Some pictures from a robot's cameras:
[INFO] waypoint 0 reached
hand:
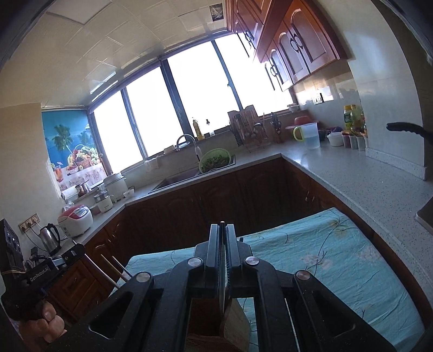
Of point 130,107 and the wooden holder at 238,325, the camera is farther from point 130,107.
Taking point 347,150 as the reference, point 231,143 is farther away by 0.9 m.
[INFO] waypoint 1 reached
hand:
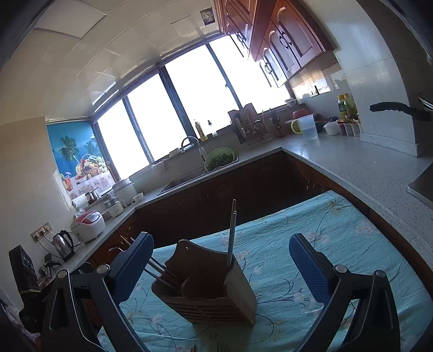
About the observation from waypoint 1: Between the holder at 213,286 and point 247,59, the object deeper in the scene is point 247,59.
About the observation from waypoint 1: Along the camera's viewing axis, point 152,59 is 1.5 m out.
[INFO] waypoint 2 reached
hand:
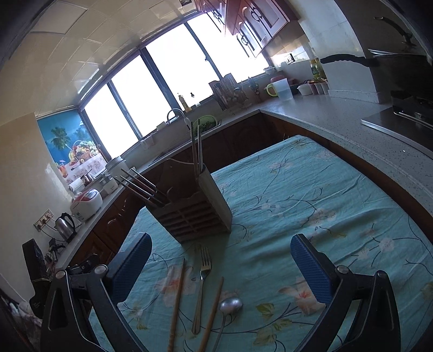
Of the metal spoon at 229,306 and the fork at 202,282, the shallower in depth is the metal spoon.
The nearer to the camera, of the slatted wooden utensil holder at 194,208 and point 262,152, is the slatted wooden utensil holder at 194,208.
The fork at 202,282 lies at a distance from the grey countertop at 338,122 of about 0.5 m.
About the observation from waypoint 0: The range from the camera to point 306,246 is 0.4 m.
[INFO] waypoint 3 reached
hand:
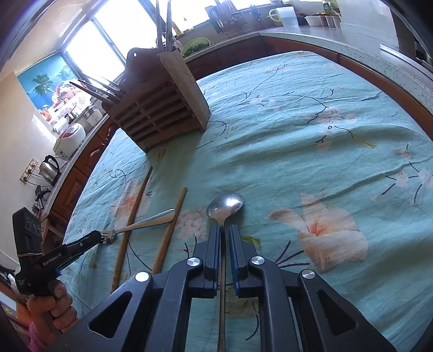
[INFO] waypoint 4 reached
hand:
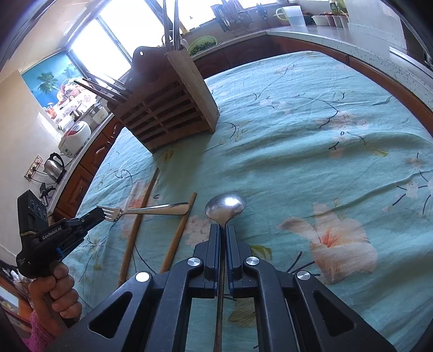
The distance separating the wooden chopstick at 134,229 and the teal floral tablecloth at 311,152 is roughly 0.2 m.
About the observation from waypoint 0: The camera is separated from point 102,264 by 0.9 m.
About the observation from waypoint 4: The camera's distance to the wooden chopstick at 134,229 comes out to 0.2 m.
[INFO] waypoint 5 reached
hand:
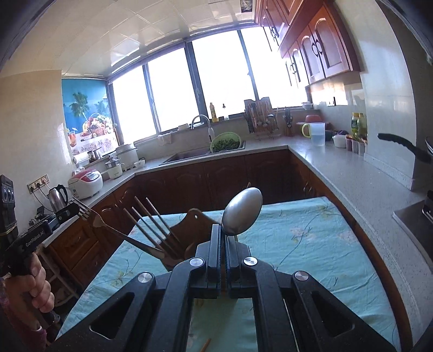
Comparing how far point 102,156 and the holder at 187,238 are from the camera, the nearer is the holder at 187,238.
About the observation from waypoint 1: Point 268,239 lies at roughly 0.4 m from the camera.
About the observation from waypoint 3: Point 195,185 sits 0.2 m from the camera.
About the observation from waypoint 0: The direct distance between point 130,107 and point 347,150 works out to 2.2 m.
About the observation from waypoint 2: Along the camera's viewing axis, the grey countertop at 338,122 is 0.4 m out.
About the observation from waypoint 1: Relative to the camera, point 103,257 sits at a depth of 0.9 m.
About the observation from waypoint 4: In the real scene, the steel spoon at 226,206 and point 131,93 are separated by 0.2 m, point to point.
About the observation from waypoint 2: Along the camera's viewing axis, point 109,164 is 1.7 m out.
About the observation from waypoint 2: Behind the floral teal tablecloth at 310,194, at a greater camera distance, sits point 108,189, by 1.2 m.
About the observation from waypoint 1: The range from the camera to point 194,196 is 1.4 m.
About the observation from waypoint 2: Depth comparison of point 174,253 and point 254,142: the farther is point 254,142.
